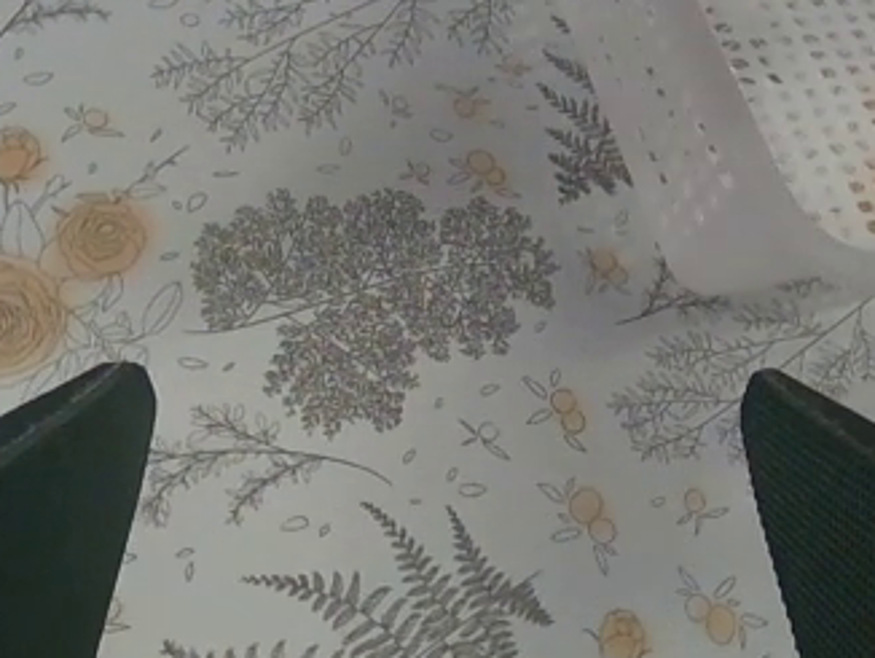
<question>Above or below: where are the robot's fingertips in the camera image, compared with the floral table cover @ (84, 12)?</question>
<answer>below</answer>
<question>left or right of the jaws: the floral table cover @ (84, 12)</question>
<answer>left</answer>
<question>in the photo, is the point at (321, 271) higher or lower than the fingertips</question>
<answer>higher</answer>
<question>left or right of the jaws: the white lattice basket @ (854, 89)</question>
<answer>right</answer>
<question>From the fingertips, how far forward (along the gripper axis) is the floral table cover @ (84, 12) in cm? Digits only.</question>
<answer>22.1</answer>
